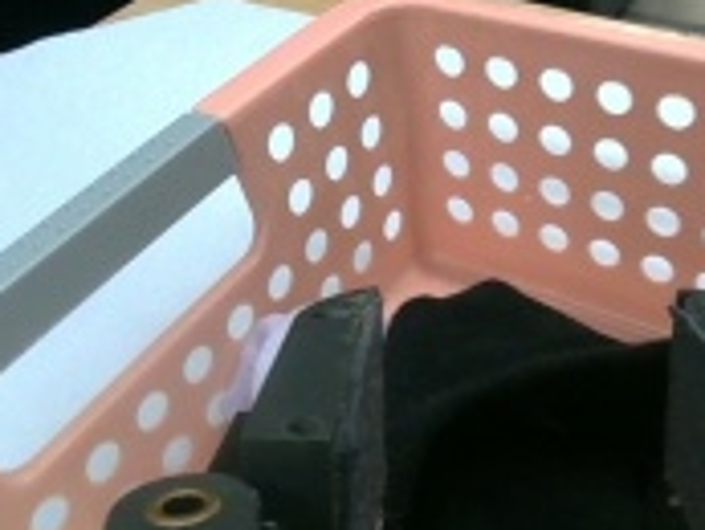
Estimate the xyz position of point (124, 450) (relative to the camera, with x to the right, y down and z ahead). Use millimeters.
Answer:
(-48, 40, 193)

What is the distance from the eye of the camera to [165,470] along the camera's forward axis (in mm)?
204

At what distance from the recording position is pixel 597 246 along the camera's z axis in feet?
0.752

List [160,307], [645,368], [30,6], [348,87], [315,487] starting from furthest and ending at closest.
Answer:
[30,6] > [160,307] > [348,87] > [645,368] > [315,487]

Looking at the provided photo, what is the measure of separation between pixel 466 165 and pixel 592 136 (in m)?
0.041

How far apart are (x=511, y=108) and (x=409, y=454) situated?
121mm

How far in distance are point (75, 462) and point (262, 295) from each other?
0.188ft

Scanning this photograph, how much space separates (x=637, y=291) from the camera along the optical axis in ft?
0.751

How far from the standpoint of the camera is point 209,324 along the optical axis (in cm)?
20.5

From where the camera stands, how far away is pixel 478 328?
0.201m

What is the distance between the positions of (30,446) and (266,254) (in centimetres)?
8.9

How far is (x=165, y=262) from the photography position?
29.5cm

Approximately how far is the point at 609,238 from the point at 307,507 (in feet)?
0.552

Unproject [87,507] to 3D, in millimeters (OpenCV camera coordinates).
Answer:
(-54, 50, 188)

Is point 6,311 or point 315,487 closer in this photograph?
point 315,487

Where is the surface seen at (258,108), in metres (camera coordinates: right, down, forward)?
(-0.020, -0.035, 0.203)

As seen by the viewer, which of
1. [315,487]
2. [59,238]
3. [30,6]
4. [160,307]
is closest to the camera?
[315,487]

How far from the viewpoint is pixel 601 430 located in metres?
0.160

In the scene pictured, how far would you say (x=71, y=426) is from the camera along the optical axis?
0.606 feet

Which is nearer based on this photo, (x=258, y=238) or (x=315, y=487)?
(x=315, y=487)

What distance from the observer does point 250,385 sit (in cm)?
20.7

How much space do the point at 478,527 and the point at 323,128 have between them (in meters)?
0.112
